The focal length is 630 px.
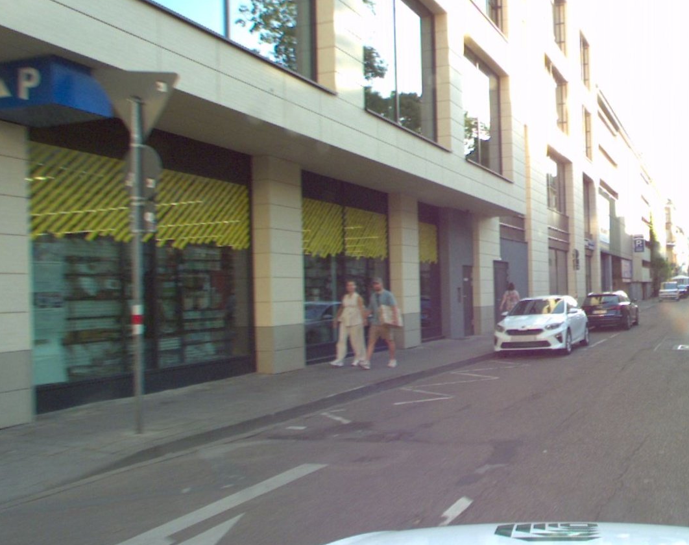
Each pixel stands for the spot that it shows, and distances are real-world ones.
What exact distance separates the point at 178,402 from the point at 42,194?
9.82 ft

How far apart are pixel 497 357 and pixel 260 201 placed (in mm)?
6427

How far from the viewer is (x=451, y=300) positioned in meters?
18.5

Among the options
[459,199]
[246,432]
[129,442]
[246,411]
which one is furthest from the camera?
[459,199]

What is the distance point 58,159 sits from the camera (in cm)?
938

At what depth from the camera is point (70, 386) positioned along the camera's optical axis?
30.5 feet

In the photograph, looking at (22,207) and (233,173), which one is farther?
(233,173)

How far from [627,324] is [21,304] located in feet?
62.0

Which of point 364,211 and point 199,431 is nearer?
point 199,431

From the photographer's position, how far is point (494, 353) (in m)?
15.0

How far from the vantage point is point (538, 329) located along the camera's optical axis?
13985 millimetres

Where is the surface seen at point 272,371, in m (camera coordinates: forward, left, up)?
(11.94, 1.10, -1.73)

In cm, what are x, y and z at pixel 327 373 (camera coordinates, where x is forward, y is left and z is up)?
(1167, 18, -176)

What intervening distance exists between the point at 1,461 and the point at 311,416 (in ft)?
10.1

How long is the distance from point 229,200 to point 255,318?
206 centimetres

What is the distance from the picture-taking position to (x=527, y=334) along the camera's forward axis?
13876mm

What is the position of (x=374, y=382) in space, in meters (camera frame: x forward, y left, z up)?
(10.47, -0.56, -1.76)

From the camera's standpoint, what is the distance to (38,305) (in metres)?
8.71

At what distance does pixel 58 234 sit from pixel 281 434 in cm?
389

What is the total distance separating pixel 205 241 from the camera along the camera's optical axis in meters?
11.2

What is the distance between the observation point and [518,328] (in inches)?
553

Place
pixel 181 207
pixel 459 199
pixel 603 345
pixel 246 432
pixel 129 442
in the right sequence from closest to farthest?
1. pixel 129 442
2. pixel 246 432
3. pixel 181 207
4. pixel 603 345
5. pixel 459 199
